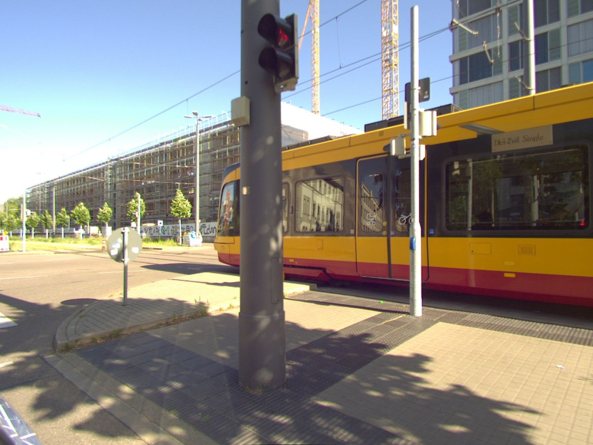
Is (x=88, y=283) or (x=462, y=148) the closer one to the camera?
(x=462, y=148)

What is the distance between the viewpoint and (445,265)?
634 cm

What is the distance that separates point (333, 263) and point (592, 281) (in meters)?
4.38

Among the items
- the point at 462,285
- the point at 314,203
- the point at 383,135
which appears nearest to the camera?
the point at 462,285

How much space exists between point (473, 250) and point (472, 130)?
74.5 inches

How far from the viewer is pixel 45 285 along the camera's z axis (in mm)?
10053

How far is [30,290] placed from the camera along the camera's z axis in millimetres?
9171

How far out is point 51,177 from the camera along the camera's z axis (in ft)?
90.9

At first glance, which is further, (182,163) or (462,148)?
(182,163)

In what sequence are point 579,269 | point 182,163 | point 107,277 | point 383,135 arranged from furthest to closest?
1. point 182,163
2. point 107,277
3. point 383,135
4. point 579,269

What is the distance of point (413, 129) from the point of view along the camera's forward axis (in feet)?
18.2

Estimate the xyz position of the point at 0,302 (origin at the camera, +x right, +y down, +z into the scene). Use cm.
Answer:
(-623, 163, 768)

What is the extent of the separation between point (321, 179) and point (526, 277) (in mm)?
4334

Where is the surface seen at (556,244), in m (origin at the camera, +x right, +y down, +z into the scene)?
(3.67, 0.30, 5.28)

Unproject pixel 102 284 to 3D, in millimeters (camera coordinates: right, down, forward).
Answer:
(-5268, 1643, 9936)

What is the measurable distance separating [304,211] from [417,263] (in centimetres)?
365

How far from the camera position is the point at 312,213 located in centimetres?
847

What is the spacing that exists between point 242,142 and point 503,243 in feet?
14.8

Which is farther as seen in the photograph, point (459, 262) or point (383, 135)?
point (383, 135)

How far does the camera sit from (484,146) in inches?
236

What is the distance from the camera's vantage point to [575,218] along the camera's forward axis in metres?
5.10

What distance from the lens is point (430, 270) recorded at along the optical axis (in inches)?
255

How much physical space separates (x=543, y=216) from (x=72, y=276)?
505 inches
